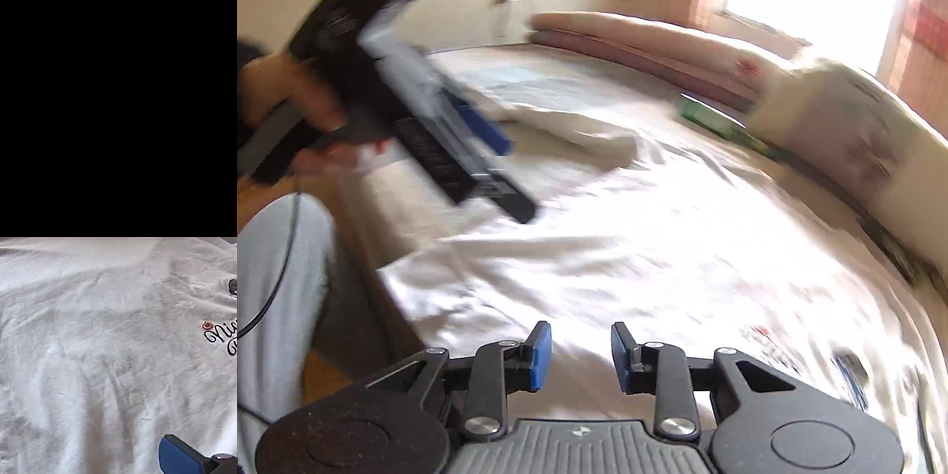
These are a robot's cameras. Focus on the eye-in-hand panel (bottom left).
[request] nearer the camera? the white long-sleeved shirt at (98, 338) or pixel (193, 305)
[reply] white long-sleeved shirt at (98, 338)
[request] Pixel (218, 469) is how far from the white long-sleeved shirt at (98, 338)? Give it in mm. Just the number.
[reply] 219
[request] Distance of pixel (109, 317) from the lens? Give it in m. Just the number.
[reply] 0.319
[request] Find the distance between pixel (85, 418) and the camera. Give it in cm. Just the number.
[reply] 23.1
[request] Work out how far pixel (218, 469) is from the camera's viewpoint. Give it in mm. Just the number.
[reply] 92
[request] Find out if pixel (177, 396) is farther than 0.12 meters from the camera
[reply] yes
